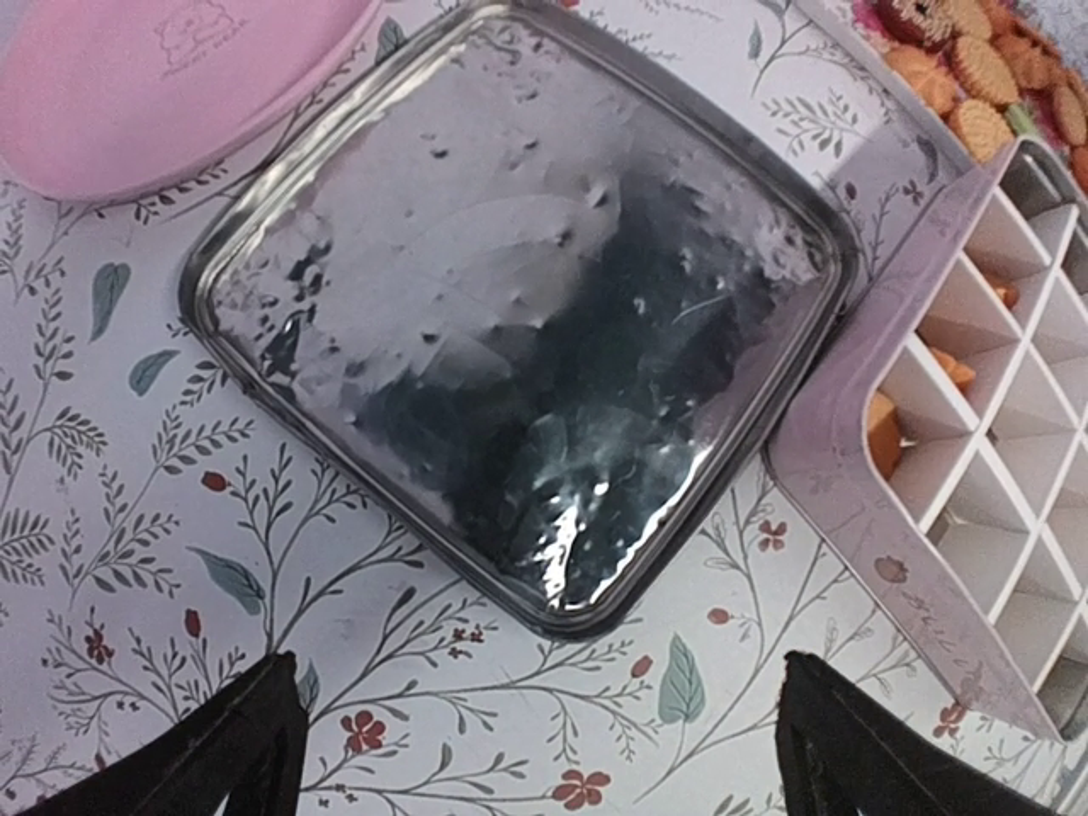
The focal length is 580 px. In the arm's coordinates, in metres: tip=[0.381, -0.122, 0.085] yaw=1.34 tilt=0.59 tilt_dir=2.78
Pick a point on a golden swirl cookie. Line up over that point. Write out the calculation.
Golden swirl cookie: at (983, 75)
Going straight down, the gripper lands at: (519, 607)
Error right in the image ≈ 0.245 m
Error up in the image ≈ 0.242 m
Image right, in the arm's axes = (cos(yaw), sin(yaw)) = (cos(1.34), sin(1.34)) = (0.229, 0.973)
Image up, in the arm's axes = (-sin(yaw), cos(yaw)) = (-0.973, 0.229)
Move = error right × image right + error up × image up = 0.245 × (0.229, 0.973) + 0.242 × (-0.973, 0.229) = (-0.179, 0.294) m
Target = tip + move = (0.381, -0.122) + (-0.179, 0.294) = (0.202, 0.172) m
Distance to move = √((-0.179)² + 0.294²) = 0.344 m
Lined up before moving (within 0.02 m)? 0.344 ≥ 0.02, so no
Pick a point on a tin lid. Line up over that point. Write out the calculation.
Tin lid: at (527, 284)
Going straight down, the gripper lands at: (519, 607)
Error right in the image ≈ 0.002 m
Error up in the image ≈ 0.102 m
Image right, in the arm's axes = (cos(yaw), sin(yaw)) = (cos(1.34), sin(1.34)) = (0.229, 0.973)
Image up, in the arm's axes = (-sin(yaw), cos(yaw)) = (-0.973, 0.229)
Move = error right × image right + error up × image up = 0.002 × (0.229, 0.973) + 0.102 × (-0.973, 0.229) = (-0.099, 0.025) m
Target = tip + move = (0.381, -0.122) + (-0.099, 0.025) = (0.282, -0.097) m
Distance to move = √((-0.099)² + 0.025²) = 0.102 m
Lined up before moving (within 0.02 m)? 0.102 ≥ 0.02, so no
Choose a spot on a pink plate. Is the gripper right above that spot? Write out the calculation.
Pink plate: at (126, 94)
Going straight down, the gripper lands at: (519, 607)
Error right in the image ≈ -0.173 m
Error up in the image ≈ 0.195 m
Image right, in the arm's axes = (cos(yaw), sin(yaw)) = (cos(1.34), sin(1.34)) = (0.229, 0.973)
Image up, in the arm's axes = (-sin(yaw), cos(yaw)) = (-0.973, 0.229)
Move = error right × image right + error up × image up = -0.173 × (0.229, 0.973) + 0.195 × (-0.973, 0.229) = (-0.229, -0.124) m
Target = tip + move = (0.381, -0.122) + (-0.229, -0.124) = (0.152, -0.246) m
Distance to move = √((-0.229)² + (-0.124)²) = 0.260 m
Lined up (within 0.02 m)? 0.260 ≥ 0.02, so no
